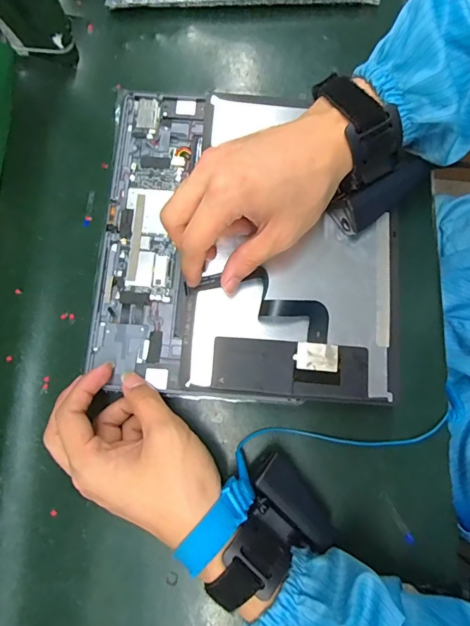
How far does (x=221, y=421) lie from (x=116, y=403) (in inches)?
3.33

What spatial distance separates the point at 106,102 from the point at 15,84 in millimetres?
87

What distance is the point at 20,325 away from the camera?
13.79 inches

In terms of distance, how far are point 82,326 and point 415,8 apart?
1.072ft

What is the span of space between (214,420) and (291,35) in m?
0.38

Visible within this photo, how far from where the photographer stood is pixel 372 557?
0.31m

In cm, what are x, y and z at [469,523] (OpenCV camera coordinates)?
(26.6, 23.8, 46.5)

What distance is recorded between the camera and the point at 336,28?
1.346ft

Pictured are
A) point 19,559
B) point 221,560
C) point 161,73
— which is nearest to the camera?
point 221,560

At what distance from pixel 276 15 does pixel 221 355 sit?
0.36m

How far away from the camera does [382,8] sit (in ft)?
1.36

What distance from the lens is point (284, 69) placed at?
0.40 metres

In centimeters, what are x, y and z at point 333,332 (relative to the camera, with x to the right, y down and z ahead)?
(7.5, 1.5, 31.3)

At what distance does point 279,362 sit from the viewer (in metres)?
0.31

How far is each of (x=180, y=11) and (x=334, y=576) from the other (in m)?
0.51

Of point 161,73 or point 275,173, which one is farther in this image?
point 161,73

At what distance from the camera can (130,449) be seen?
268 mm

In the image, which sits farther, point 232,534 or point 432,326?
point 432,326

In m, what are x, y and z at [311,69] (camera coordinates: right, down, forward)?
(0.075, -0.238, 0.401)

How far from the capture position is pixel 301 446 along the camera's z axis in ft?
1.10

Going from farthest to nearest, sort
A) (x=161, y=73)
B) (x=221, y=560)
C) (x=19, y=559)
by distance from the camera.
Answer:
(x=161, y=73), (x=19, y=559), (x=221, y=560)

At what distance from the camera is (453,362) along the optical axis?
0.43m
